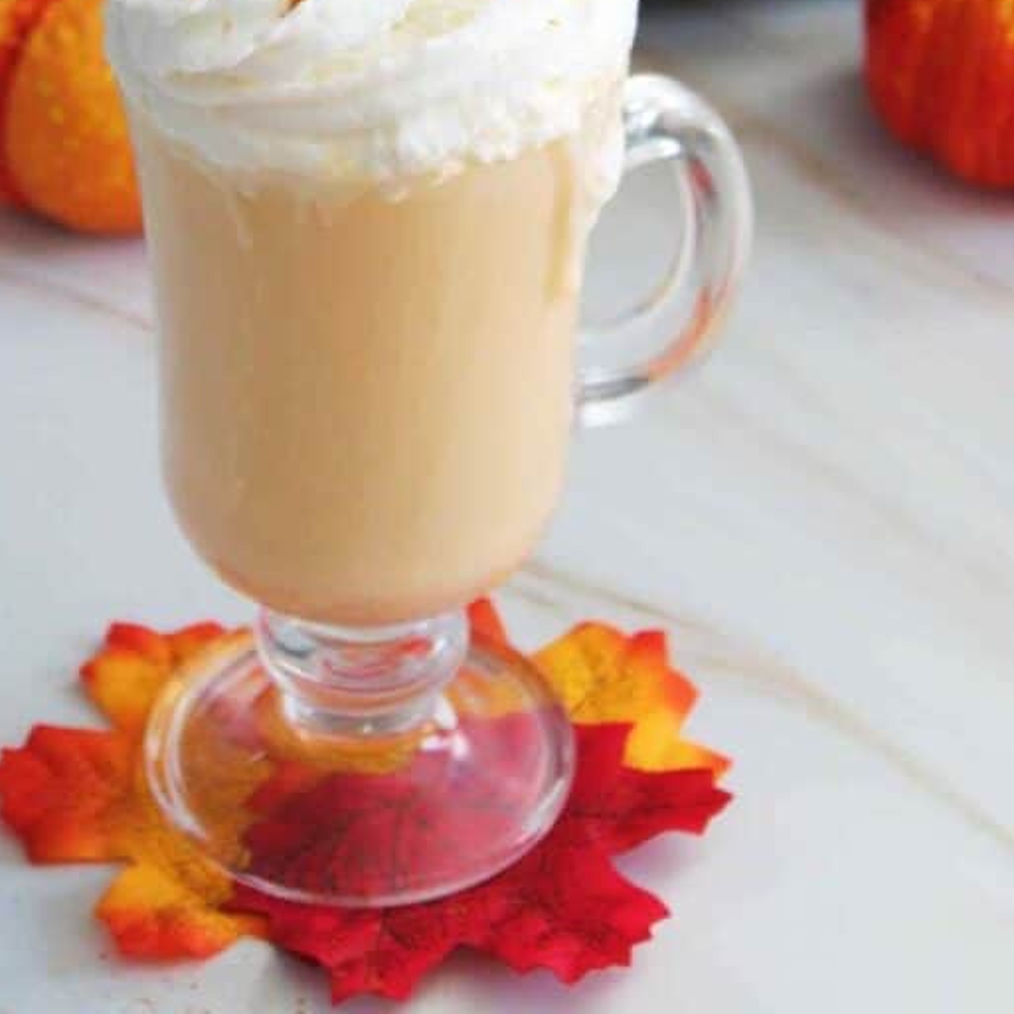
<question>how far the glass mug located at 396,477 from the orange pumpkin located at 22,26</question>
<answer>19.3 cm</answer>
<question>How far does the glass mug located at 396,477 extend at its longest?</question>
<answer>14.0 cm</answer>
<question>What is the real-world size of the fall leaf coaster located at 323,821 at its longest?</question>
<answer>11.5 cm</answer>
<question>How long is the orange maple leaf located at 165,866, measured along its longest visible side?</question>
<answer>11.2 cm</answer>
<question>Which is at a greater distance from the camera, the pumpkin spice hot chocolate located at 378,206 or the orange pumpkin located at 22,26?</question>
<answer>The orange pumpkin</answer>
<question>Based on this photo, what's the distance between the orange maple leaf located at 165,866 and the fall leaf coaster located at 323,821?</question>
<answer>2.8 cm</answer>
